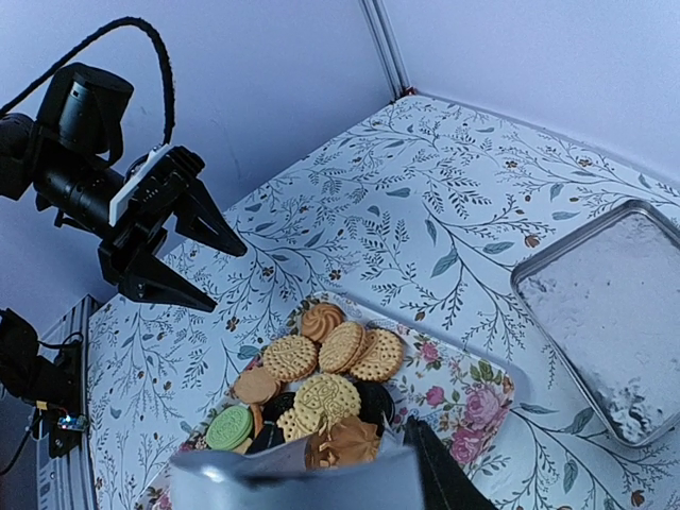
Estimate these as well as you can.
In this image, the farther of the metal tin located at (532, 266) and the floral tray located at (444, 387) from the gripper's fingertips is the metal tin.
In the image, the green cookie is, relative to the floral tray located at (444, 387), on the left.
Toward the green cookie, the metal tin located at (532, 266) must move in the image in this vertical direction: down.
